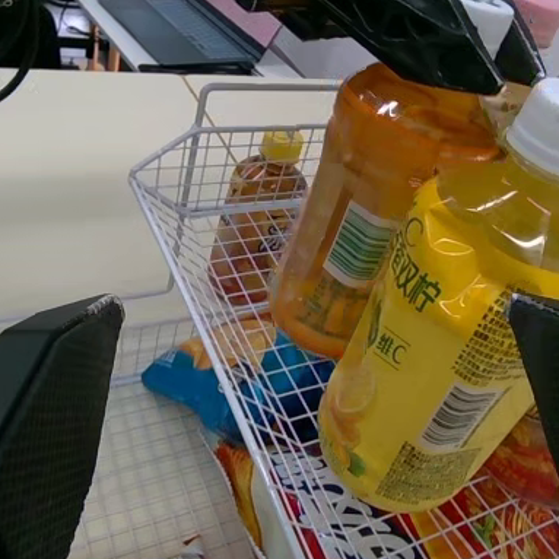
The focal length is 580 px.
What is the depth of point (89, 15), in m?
1.17
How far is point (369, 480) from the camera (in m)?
0.21
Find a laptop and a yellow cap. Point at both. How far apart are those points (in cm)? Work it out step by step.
Laptop: pixel (200, 29), depth ~ 122.4 cm
Yellow cap: pixel (280, 146), depth ~ 39.6 cm
Gap across the image ~ 44.6 cm
Depth gap = 122.4 - 39.6 = 82.8 cm
Total distance = sqrt(gap across the image**2 + depth gap**2) = sqrt(44.6**2 + 82.8**2) = 94.0 cm
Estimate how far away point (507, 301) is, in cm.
14.9
